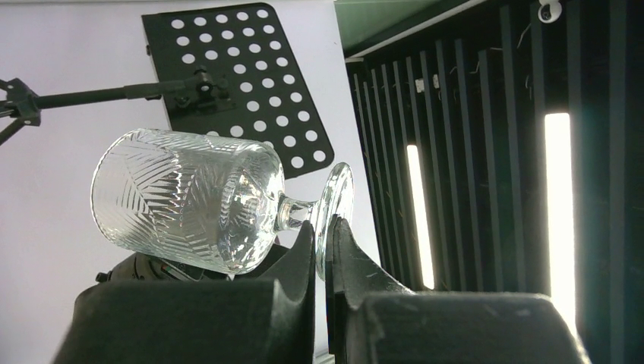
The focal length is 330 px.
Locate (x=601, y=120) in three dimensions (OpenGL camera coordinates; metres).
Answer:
(1.154, 0.261, -1.363)

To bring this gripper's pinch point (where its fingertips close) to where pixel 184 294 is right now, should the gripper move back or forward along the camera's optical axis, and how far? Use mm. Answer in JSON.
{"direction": "back", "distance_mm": 116}

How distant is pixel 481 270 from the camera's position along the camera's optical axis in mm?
2195

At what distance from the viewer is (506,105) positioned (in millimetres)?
1790

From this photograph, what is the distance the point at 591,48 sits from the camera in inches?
52.51

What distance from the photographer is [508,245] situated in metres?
1.944

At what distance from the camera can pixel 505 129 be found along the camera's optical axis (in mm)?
1819

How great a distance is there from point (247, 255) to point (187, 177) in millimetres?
45

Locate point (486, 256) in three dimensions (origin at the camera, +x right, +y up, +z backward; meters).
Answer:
(1.048, -0.492, -2.149)

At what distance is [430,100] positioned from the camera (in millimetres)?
2227

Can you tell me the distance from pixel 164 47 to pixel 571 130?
1.624m

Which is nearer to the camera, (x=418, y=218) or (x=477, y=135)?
(x=477, y=135)

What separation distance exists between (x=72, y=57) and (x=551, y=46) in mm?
1770

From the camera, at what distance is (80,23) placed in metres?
0.669

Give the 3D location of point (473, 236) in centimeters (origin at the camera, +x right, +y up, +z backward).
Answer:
(97.8, -36.7, -218.6)

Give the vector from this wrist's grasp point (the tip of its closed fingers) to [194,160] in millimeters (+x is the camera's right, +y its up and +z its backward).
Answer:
(-61, 29, -2)

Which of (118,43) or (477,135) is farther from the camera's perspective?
(477,135)

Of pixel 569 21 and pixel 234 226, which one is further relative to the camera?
pixel 569 21

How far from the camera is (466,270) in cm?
228.7

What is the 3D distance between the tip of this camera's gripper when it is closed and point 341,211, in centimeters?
0.9

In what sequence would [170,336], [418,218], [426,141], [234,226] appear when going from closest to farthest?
[170,336] < [234,226] < [426,141] < [418,218]

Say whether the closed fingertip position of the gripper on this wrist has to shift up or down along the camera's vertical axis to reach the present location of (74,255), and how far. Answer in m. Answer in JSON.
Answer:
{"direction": "down", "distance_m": 0.139}

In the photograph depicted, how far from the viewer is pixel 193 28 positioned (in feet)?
2.123

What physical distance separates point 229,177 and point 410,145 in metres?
2.513

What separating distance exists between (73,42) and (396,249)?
9.288 feet

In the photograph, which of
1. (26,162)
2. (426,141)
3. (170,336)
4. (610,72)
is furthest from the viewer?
(426,141)

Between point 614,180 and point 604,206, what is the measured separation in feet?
0.456
